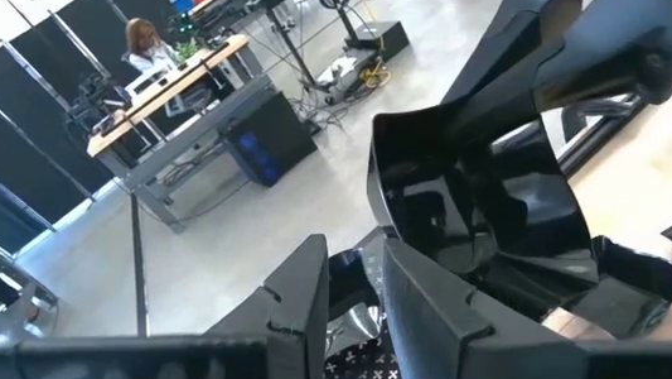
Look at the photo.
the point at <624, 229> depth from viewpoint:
0.4 m
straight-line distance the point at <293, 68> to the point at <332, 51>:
0.4 m
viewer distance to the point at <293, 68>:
3.8 m
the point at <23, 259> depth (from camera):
4.3 m
